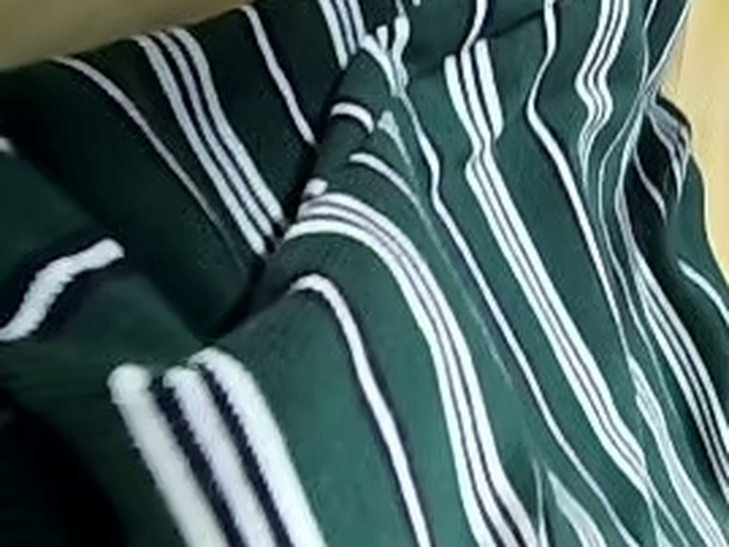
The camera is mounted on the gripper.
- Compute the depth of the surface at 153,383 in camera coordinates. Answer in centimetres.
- The surface at 153,383 sits about 8.0 centimetres away.
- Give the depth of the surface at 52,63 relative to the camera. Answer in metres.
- The depth is 0.098 metres.
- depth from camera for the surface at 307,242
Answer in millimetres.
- I'd estimate 106 millimetres.
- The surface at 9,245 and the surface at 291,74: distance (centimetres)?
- Around 5.4 centimetres, point to point.
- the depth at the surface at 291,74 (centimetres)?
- Depth: 12.5 centimetres.
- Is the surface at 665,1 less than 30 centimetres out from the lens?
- Yep
